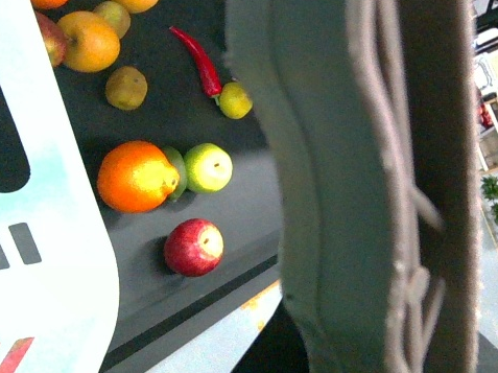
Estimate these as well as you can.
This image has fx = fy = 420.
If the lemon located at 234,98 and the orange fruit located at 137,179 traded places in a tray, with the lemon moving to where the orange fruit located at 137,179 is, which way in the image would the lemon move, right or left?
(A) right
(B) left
(B)
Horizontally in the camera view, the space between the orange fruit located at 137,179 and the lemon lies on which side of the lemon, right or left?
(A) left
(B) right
(A)
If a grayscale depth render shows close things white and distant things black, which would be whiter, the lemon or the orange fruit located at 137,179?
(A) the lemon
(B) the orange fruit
(B)
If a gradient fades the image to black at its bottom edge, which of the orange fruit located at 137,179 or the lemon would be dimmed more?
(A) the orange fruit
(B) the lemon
(A)
